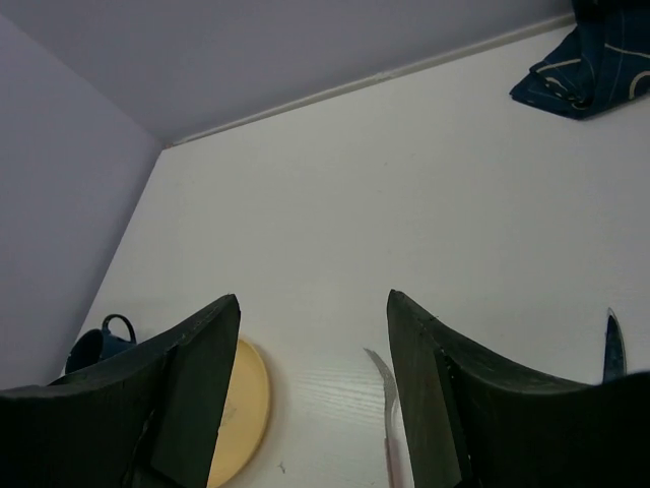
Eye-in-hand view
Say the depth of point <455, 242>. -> 48.9cm
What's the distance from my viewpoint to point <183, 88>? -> 89.1cm
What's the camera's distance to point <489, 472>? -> 6.4cm
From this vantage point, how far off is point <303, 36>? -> 71.6cm
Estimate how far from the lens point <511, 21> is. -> 61.4cm
